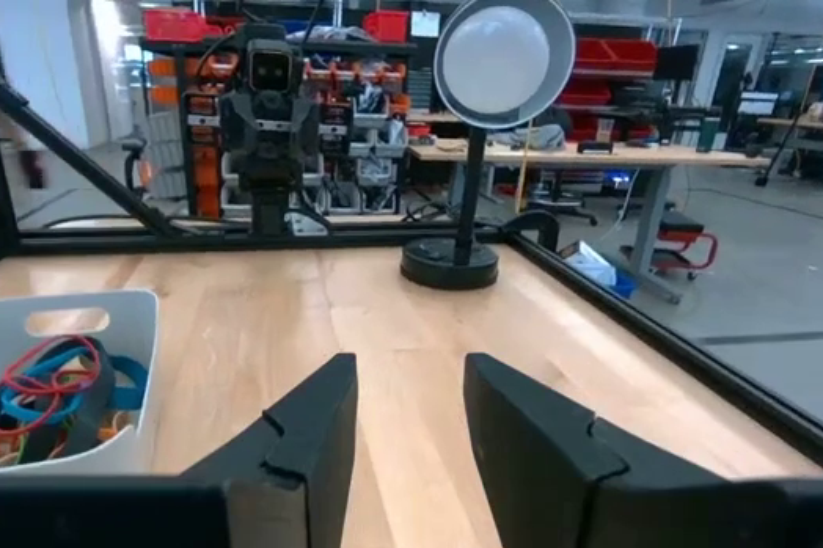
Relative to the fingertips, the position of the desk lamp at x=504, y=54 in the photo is higher.
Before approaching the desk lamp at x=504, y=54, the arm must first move 119 millimeters to the right and 89 millimeters up.
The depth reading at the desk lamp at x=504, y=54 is 456 millimeters.
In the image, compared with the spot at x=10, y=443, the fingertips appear higher.
